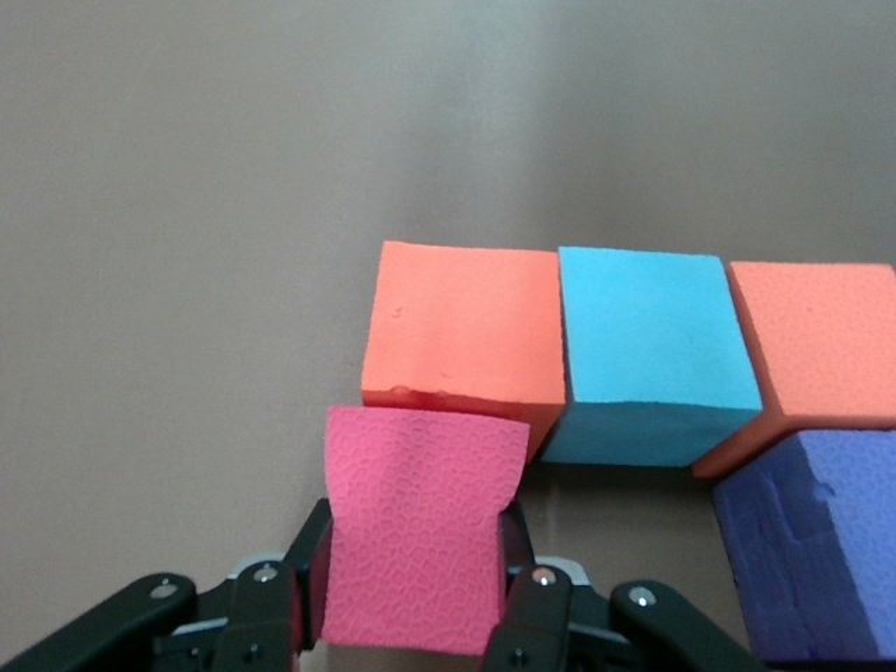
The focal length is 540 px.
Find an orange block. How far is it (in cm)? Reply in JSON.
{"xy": [465, 339], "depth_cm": 17.0}
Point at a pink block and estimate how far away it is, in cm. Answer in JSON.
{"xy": [422, 482], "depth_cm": 14.3}
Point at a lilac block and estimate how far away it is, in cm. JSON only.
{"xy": [807, 514], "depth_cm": 15.8}
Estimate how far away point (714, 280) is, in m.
0.188
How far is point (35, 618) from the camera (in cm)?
18.1
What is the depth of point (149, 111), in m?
0.309
